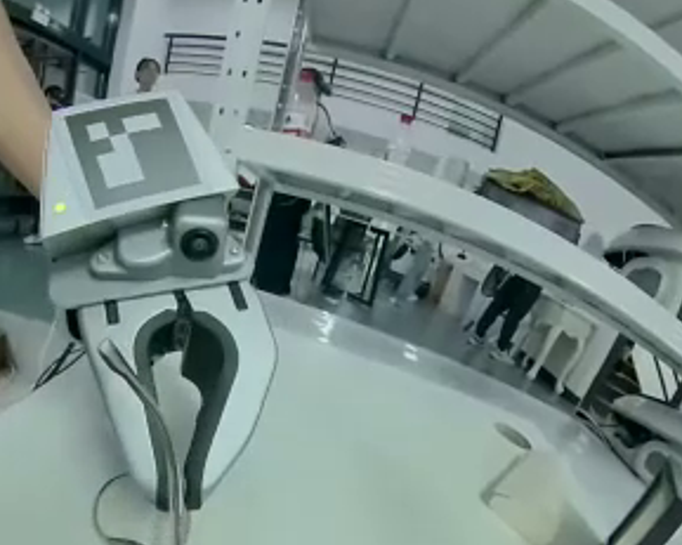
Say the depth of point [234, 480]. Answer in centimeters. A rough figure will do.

20 centimeters

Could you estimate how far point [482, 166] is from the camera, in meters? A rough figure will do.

5.92 meters

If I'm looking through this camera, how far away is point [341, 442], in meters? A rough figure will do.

0.29 meters

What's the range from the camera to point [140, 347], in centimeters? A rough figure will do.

14 centimeters

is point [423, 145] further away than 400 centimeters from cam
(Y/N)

Y

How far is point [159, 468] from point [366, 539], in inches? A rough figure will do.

6 inches

